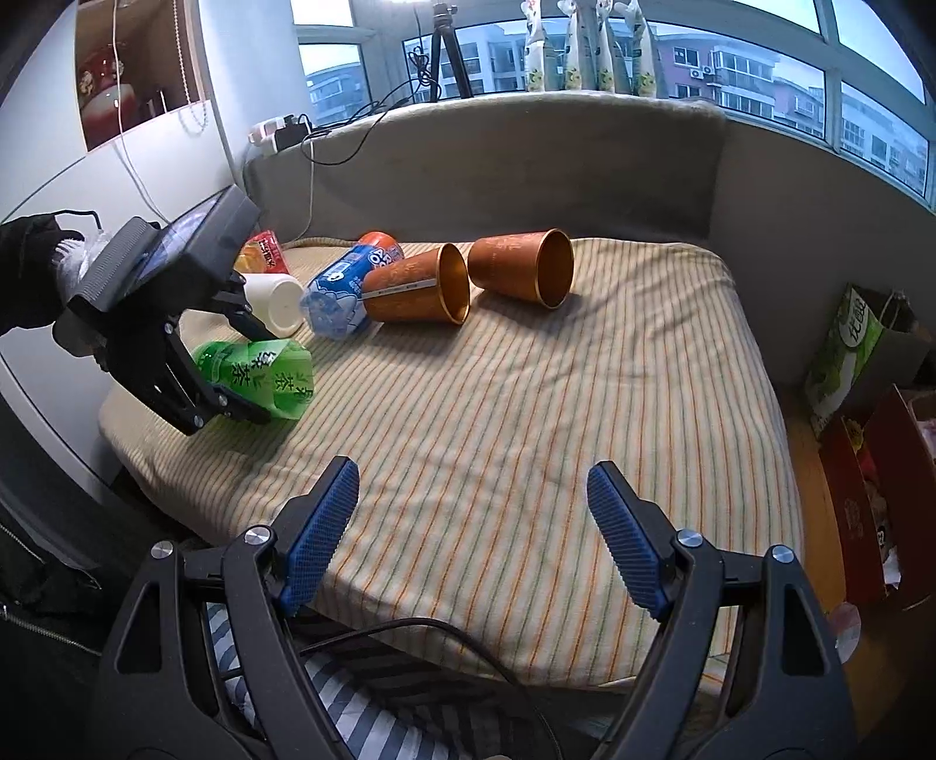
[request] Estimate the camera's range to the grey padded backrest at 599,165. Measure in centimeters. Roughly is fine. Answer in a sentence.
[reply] Seen from the camera, the grey padded backrest at 599,165 lies at a depth of 39 cm.
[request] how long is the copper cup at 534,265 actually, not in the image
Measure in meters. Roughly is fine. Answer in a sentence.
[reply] Based on the photo, the length of the copper cup at 534,265 is estimated at 0.10 m.
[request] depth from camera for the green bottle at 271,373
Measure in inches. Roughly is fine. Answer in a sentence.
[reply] The green bottle at 271,373 lies at roughly 9 in from the camera.
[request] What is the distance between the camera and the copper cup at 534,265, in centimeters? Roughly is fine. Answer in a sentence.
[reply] Looking through the camera, the copper cup at 534,265 is about 28 cm away.
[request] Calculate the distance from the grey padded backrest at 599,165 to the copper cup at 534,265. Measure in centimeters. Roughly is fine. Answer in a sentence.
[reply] The vector from the grey padded backrest at 599,165 to the copper cup at 534,265 has a length of 24 cm.
